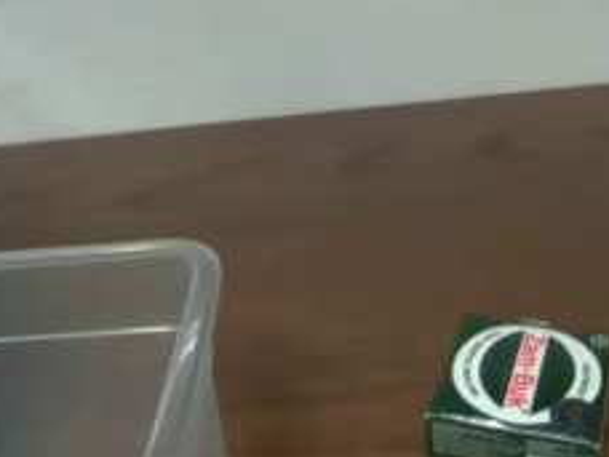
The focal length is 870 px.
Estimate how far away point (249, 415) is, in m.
0.355
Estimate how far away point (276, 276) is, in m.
0.441
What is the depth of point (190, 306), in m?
0.257
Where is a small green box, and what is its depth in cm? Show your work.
Pixel: (519, 404)
Opposite edges: (445, 382), (604, 414)
Size in pixels = sqrt((604 - 445)^2 + (414 - 382)^2) = 162 px
True size ≈ 5.8 cm
Depth = focal length * true size / size in pixels = 870 * 5.8 / 162 = 31.1 cm
